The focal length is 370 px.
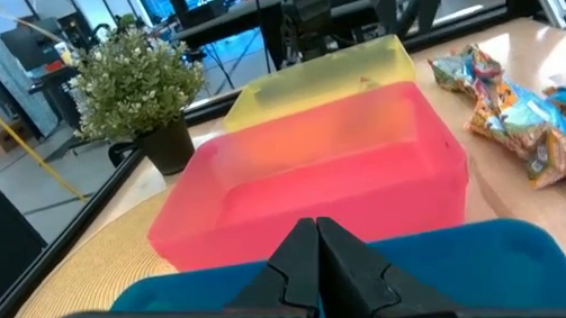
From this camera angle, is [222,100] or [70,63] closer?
[222,100]

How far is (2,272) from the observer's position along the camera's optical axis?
1954 mm

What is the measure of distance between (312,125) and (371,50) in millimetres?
240

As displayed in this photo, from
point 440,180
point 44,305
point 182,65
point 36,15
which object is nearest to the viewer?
point 440,180

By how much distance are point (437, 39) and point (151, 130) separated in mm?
504

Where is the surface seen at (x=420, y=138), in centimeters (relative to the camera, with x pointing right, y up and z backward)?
(14.3, 2.1, -38.1)

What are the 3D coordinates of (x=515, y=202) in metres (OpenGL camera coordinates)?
(0.177, -0.033, -0.277)

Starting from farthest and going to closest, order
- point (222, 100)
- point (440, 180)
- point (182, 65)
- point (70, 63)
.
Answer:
point (70, 63), point (222, 100), point (182, 65), point (440, 180)

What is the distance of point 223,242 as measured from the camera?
0.282 m

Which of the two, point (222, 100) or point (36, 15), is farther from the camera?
point (36, 15)

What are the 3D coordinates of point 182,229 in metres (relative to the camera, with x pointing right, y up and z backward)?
(-0.094, -0.066, -0.338)

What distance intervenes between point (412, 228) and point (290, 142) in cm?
19.7

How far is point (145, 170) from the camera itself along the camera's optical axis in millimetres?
624

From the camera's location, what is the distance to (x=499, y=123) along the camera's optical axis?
1.070 ft

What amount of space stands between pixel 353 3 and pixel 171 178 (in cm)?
64.2

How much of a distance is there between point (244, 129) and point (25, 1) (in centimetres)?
510.6

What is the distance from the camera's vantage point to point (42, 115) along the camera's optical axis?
4.548 m

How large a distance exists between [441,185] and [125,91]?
0.400 m

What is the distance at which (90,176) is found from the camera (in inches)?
131.72

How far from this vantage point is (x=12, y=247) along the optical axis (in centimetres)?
206.6

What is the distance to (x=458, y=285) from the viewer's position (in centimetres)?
20.1

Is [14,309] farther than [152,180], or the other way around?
[152,180]

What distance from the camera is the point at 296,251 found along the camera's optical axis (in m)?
0.081
